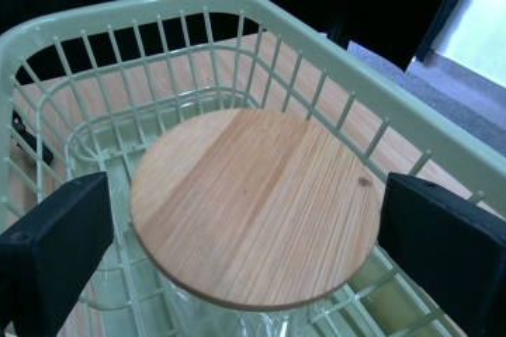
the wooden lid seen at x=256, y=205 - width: 0.07 meters
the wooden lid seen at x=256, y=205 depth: 0.08 meters
